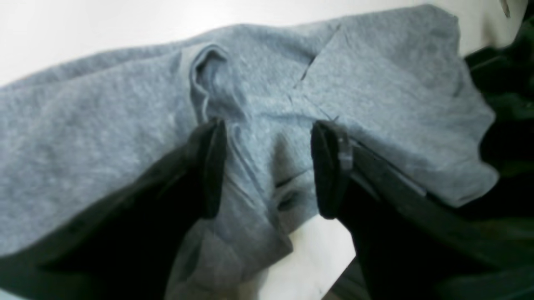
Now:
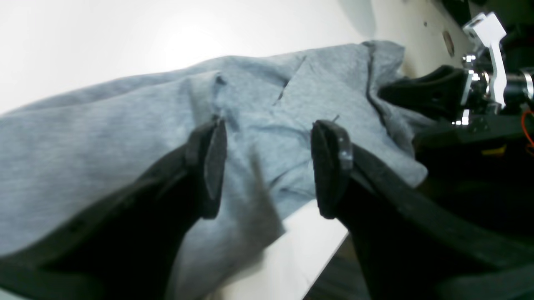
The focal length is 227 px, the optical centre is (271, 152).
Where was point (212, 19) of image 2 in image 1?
out of view
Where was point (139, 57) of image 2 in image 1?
[110, 30]
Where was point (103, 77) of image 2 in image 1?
[66, 56]
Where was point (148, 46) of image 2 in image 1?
[123, 14]
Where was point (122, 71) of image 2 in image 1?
[90, 47]
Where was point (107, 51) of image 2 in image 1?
[71, 23]
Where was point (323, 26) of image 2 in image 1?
out of view
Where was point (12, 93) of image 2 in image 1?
out of view
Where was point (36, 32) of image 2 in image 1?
out of view
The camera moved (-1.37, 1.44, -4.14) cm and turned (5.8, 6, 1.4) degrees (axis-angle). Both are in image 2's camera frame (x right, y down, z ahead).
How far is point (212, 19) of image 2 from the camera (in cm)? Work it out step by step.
In image 1: out of view, so can't triangulate
Depth ≈ 21.6 cm
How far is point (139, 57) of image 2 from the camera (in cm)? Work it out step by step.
In image 1: (110, 30)
Lens distortion: small
Without the rotation = (110, 30) rotated by (-5.8, -6, -1.4) degrees = (78, 54)
Disparity in x = 78 − 139 = -61 px
Pixels from centre = 78 − 271 = -193 px
Depth = (focal length × move right − pixels from centre × move ahead) ÷ disparity = (227 × (-1.37) − (-193) × (-4.14)) ÷ (-61) = (-310.99 − 799.02) ÷ (-61) = -1110.01 ÷ (-61) = 18.2 cm
